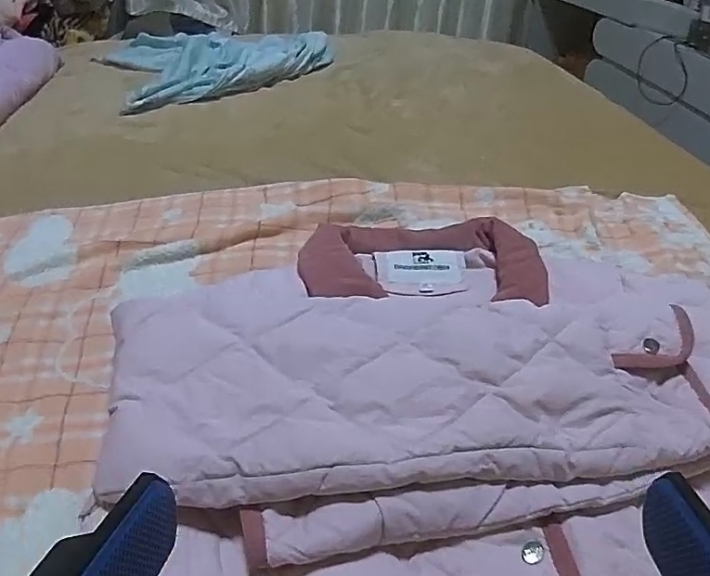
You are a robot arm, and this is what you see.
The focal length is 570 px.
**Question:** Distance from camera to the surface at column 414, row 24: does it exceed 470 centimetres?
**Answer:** No.

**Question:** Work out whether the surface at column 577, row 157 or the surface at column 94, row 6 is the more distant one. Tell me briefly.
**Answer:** I'd go with the surface at column 94, row 6.

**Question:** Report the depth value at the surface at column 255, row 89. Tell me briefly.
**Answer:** Close to 109.3 centimetres.

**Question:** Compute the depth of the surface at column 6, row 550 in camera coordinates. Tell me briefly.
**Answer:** Looks like 30.1 centimetres.

